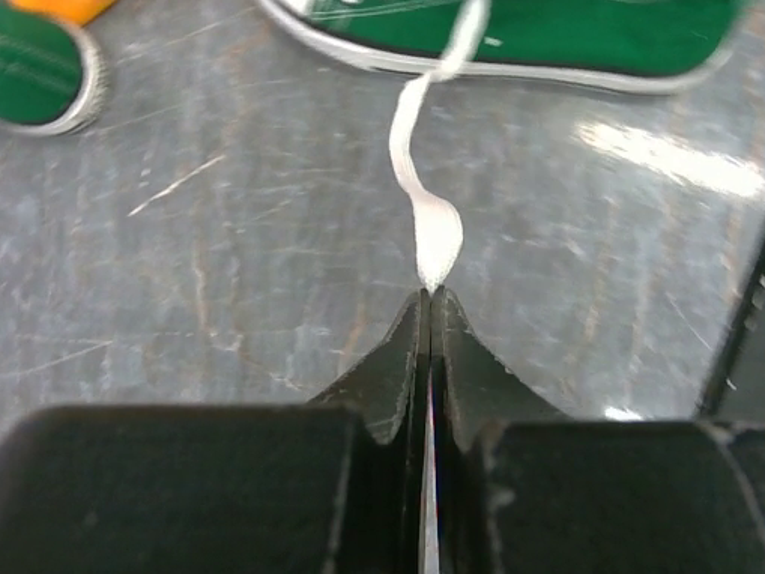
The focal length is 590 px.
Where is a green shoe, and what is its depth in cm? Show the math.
Location: (24, 69)
Opposite edges: (2, 121), (35, 13)
Size in pixels = sqrt((35 - 2)^2 + (121 - 13)^2) = 113 px
Physical size ≈ 6.1 cm
Depth = focal length * physical size / size in pixels = 590 * 6.1 / 113 = 31.8 cm
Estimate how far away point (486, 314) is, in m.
0.316
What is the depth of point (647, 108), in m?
0.312
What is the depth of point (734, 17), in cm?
25.7
